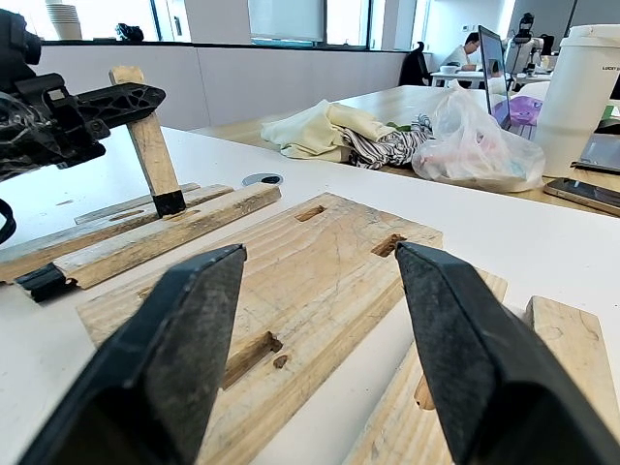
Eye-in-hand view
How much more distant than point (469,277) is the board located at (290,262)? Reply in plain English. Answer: Roughly 150 millimeters farther from the camera.
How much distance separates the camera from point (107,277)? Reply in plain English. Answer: I'd say 245 millimeters.
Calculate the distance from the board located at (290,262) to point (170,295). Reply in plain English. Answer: My estimate is 155 millimeters.
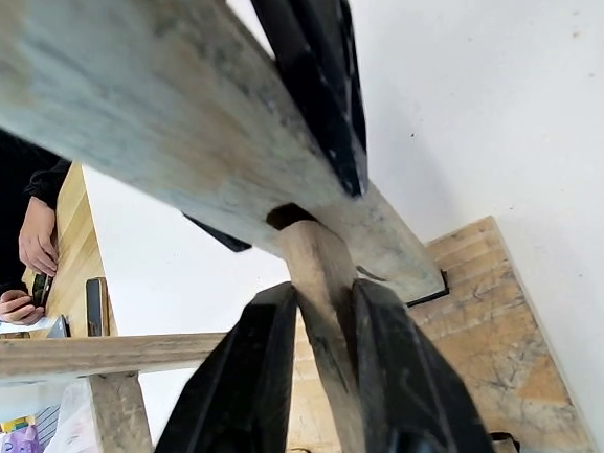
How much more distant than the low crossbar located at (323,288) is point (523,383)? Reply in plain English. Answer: Roughly 54 millimeters farther from the camera.
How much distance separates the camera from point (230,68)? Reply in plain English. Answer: I'd say 65 millimeters.
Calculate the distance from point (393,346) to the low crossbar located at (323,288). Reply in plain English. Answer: My estimate is 30 millimeters.
